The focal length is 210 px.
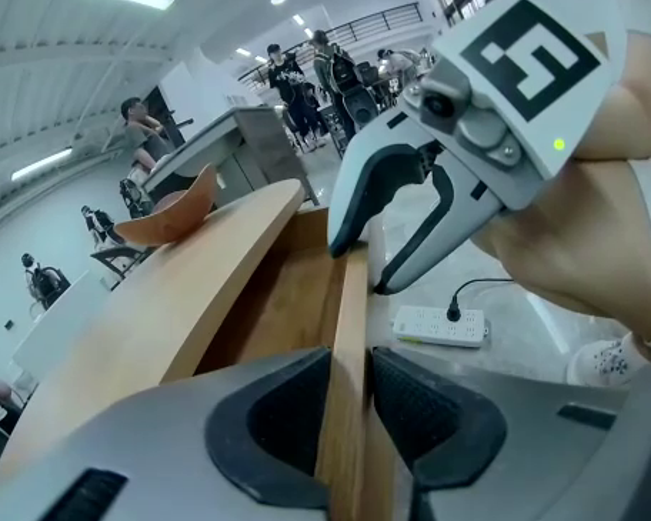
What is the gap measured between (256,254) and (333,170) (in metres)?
2.59

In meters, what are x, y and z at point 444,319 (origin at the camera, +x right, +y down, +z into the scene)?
(0.295, 0.152, 0.485)

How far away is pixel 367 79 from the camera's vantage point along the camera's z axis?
3.04 meters

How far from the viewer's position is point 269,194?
350 millimetres

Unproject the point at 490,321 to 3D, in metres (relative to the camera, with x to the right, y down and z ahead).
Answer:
(0.407, 0.162, 0.443)

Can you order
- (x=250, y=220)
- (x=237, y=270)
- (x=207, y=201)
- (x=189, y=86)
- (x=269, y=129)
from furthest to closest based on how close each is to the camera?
1. (x=189, y=86)
2. (x=269, y=129)
3. (x=207, y=201)
4. (x=250, y=220)
5. (x=237, y=270)

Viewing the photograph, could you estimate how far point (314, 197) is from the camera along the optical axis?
1.40 meters

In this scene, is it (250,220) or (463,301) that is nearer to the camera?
(250,220)

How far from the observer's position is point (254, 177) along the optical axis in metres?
1.30

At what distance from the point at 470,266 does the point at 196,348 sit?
71.9 centimetres

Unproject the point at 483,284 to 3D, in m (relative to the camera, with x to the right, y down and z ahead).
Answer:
(0.448, 0.076, 0.523)

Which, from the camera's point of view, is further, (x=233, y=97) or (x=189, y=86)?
(x=233, y=97)

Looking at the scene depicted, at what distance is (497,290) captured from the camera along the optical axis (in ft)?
1.60

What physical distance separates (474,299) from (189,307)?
0.63 m

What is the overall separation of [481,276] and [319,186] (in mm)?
1902

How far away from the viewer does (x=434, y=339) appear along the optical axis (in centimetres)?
46.5

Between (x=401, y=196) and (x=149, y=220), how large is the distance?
1226 mm

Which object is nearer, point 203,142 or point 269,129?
point 203,142

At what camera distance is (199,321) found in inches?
4.92

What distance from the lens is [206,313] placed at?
0.13 meters

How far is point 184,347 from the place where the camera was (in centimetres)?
11.6

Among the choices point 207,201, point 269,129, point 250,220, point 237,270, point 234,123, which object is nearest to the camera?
point 237,270

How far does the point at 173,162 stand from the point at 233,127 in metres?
0.38
